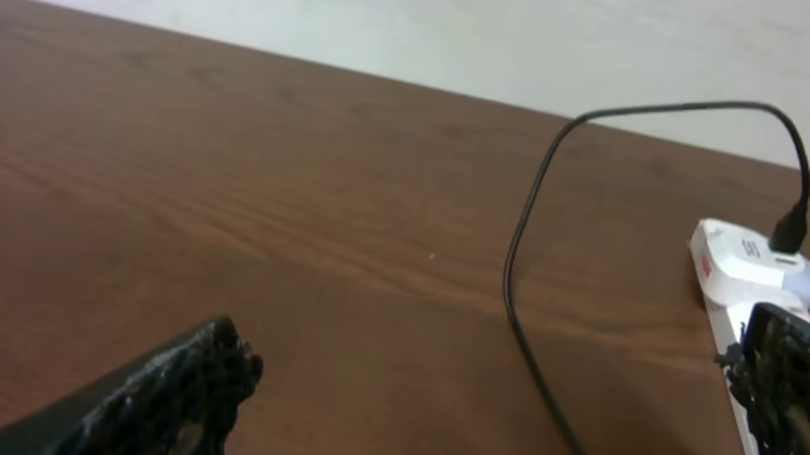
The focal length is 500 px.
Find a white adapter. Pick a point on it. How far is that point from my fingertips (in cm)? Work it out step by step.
Where the fingertips would meet: at (480, 359), depth ~ 9.5 cm
White adapter: at (750, 275), depth ~ 31.8 cm
Ahead = object depth - fingertip depth = 31.8 - 9.5 = 22.3 cm
Right of the fingertips ~ 17.3 cm
Down from the fingertips ~ 2.9 cm
Straight-line distance = sqrt(ahead**2 + right**2 + down**2) = sqrt(22.3**2 + 17.3**2 + 2.9**2) = 28.4 cm
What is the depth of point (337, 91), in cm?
57.2
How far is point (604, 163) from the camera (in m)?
0.507
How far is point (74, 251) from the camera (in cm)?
31.9
